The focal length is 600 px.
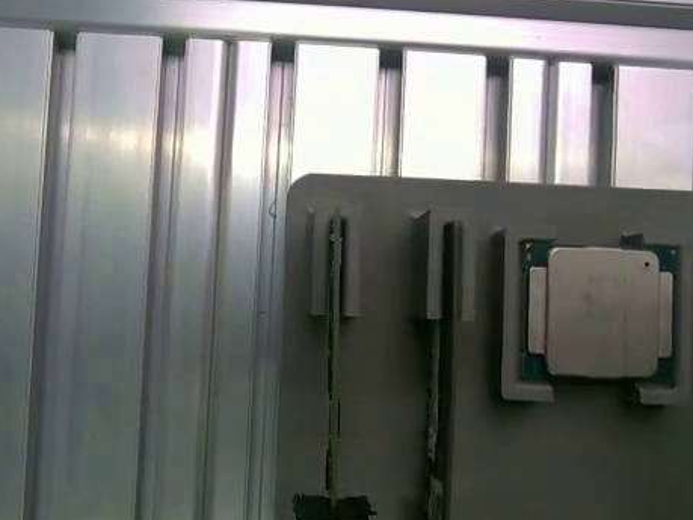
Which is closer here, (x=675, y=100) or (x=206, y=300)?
(x=206, y=300)

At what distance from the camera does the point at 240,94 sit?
8.59 inches

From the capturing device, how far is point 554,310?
0.20m

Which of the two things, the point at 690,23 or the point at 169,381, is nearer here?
the point at 169,381

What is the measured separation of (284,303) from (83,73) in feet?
0.36

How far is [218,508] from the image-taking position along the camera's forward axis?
20.4cm

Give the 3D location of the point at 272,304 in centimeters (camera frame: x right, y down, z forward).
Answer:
(-2.7, 1.6, 21.3)

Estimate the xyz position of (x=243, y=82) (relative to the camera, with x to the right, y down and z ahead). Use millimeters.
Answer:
(-38, -65, 219)

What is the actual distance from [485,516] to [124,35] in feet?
0.70

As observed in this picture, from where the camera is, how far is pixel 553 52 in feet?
0.76

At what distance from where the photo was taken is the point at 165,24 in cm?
21.7

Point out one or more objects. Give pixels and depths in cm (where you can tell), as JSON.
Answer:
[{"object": "processor", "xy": [598, 313], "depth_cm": 20.1}, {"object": "ram", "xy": [335, 377]}]

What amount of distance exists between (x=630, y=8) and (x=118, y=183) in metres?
0.20

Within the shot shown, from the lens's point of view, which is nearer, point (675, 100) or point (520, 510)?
point (520, 510)

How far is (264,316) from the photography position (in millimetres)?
212

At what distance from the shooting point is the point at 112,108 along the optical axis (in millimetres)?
213

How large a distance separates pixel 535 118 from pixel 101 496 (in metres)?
0.21

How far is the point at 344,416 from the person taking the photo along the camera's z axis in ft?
0.67
